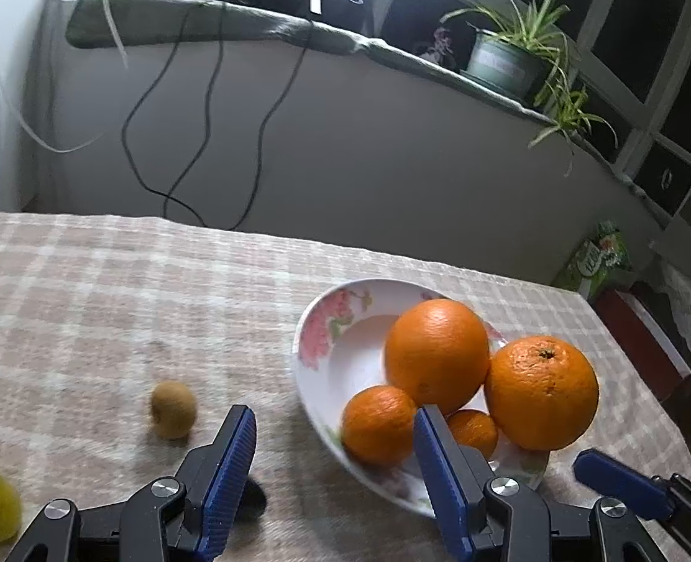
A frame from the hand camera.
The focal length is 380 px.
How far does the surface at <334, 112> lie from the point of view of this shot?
0.54 meters.
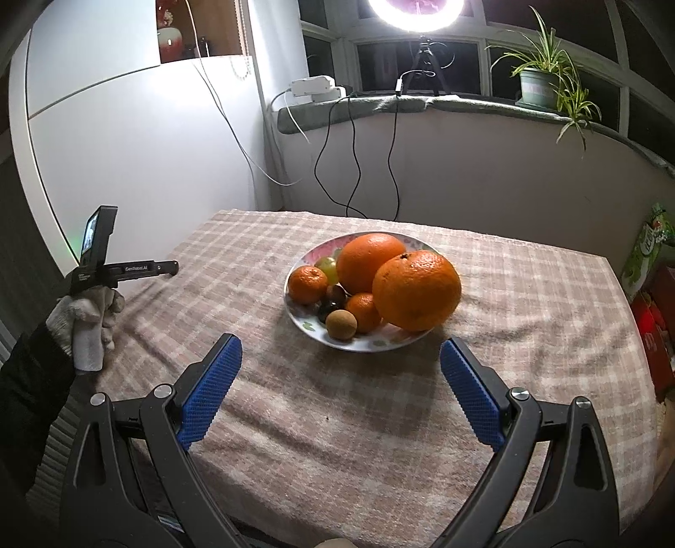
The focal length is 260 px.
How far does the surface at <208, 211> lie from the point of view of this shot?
0.57 meters.
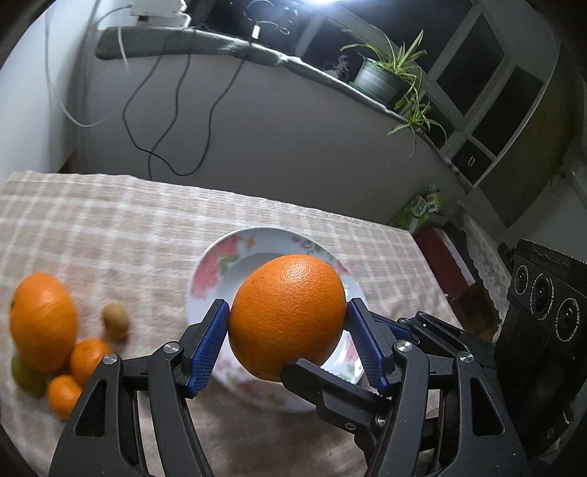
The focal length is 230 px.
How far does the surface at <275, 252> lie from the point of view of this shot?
0.24 meters.
